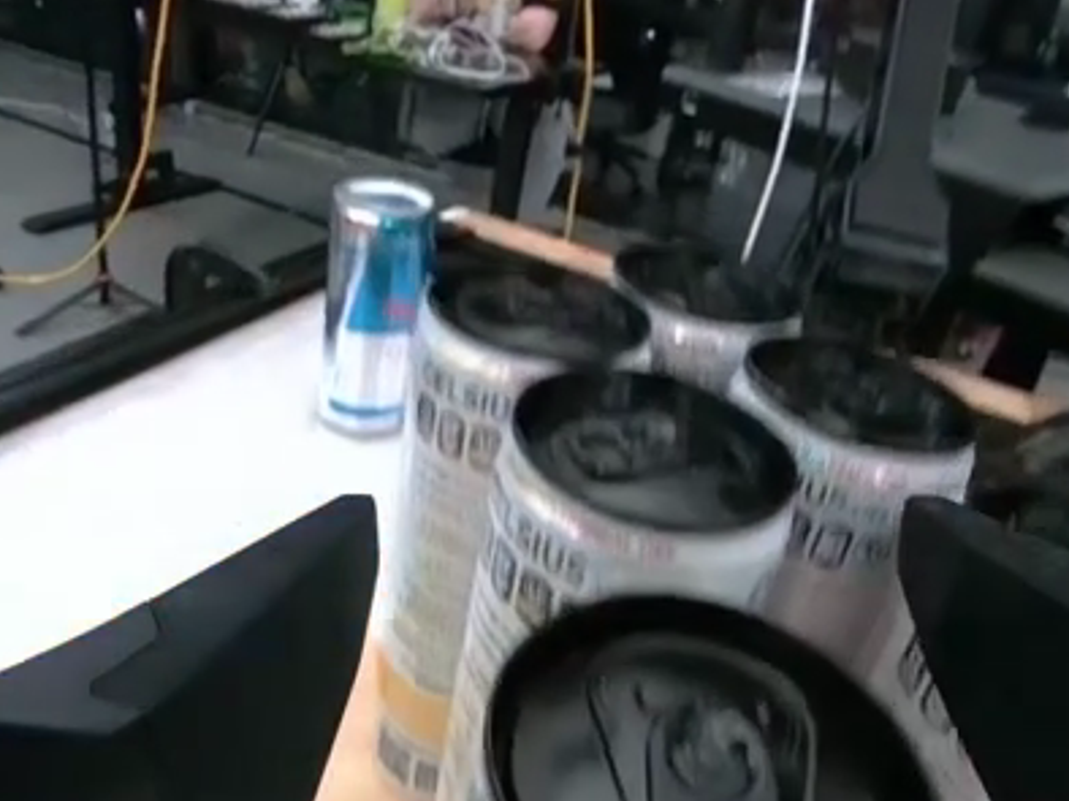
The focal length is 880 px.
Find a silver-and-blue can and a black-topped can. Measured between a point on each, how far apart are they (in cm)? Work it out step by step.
Silver-and-blue can: pixel (386, 207), depth ≈ 45.2 cm
Black-topped can: pixel (717, 310), depth ≈ 22.5 cm
Difference in the image plane ≈ 14.6 cm
Depth difference = 45.2 − 22.5 = 22.7 cm
Distance = √(difference in the image plane² + depth difference²) = √(14.6² + 22.7²) = 27.0 cm
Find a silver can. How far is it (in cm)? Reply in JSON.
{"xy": [519, 324], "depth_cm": 19.5}
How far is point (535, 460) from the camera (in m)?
0.150
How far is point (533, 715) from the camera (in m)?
0.126
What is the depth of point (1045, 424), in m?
0.583
